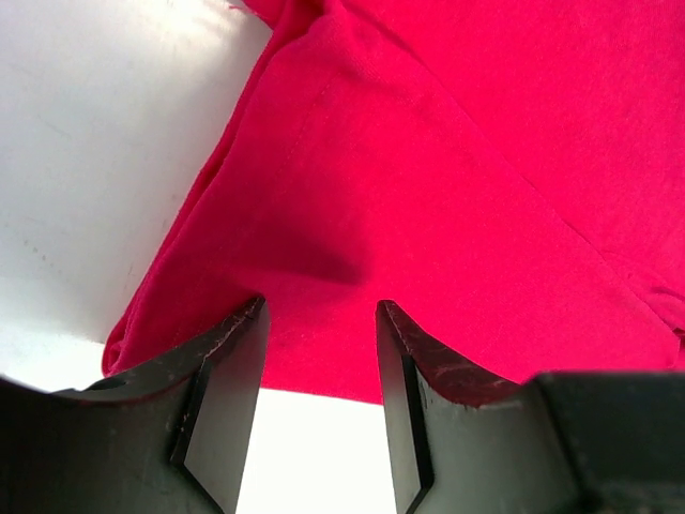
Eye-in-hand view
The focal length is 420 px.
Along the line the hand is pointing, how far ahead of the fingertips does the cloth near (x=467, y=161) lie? 4.1 cm
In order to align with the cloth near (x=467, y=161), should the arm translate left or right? right
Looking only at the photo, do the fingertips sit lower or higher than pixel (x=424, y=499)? higher
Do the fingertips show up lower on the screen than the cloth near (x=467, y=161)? yes
